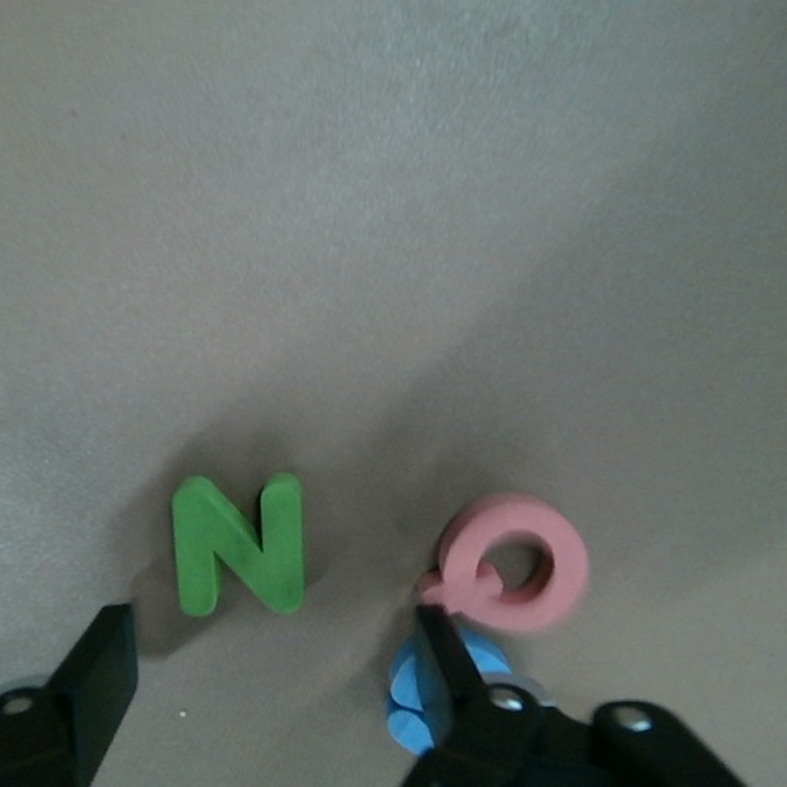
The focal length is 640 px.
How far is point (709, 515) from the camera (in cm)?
15.5
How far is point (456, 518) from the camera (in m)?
0.154
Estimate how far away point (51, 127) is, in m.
0.141
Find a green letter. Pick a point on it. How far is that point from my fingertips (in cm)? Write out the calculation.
Where the fingertips would meet: at (273, 627), depth ~ 16.4 cm
Green letter: at (210, 532), depth ~ 14.8 cm
Ahead = object depth - fingertip depth = 14.8 - 16.4 = -1.6 cm
Right of the fingertips ~ -1.4 cm
Down from the fingertips ~ -2.8 cm
Distance = sqrt(ahead**2 + right**2 + down**2) = sqrt((-1.6)**2 + (-1.4)**2 + (-2.8)**2) = 3.5 cm
